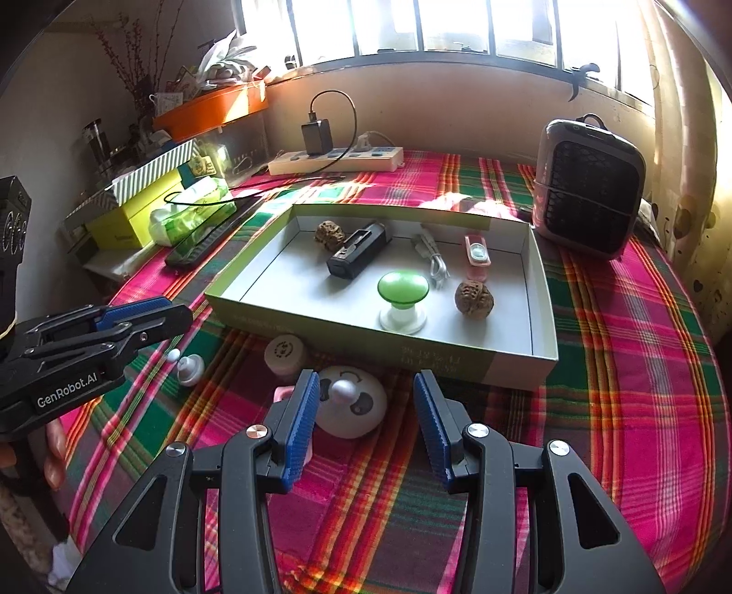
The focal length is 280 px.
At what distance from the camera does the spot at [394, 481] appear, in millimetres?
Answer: Somewhere near 126 millimetres.
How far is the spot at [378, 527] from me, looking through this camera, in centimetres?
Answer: Somewhere near 10.9 centimetres.
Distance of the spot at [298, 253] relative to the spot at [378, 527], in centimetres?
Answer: Close to 24.3 centimetres.
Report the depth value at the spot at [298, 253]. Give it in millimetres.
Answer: Approximately 273 millimetres.
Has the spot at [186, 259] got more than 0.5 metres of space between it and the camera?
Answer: no
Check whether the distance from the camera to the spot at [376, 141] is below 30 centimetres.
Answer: no
